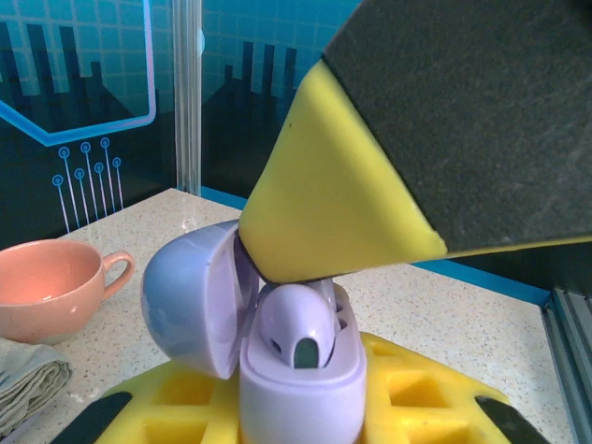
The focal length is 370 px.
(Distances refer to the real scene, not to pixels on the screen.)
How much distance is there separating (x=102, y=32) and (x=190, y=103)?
0.666ft

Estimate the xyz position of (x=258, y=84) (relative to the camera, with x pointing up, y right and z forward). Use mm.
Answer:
(256, -70, 675)

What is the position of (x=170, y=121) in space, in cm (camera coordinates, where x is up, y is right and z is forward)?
(20.1, -25.2, 73.0)

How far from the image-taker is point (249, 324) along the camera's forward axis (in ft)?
0.22

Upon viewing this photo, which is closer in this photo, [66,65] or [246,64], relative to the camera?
[66,65]

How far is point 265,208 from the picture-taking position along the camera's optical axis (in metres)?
0.07

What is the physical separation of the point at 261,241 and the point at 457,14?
0.05 metres

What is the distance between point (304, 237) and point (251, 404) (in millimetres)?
27

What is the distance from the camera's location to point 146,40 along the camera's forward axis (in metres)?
0.62

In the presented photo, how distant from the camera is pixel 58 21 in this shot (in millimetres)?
486

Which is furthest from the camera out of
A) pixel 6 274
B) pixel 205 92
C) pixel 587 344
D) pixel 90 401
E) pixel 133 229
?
pixel 205 92

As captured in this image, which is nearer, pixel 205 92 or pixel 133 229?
pixel 133 229

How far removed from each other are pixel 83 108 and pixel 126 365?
399 mm

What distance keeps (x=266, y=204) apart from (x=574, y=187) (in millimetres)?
47

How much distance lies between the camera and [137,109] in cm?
64.5

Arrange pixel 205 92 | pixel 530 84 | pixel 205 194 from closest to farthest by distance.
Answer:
pixel 530 84 < pixel 205 92 < pixel 205 194

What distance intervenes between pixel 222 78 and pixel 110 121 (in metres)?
0.22

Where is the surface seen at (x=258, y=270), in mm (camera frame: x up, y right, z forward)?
(-10, -8, 76)

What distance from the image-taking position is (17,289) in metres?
0.40

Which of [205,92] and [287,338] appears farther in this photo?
[205,92]

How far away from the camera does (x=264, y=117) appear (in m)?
0.70

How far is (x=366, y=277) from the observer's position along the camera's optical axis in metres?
0.56

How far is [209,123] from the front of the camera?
752 mm
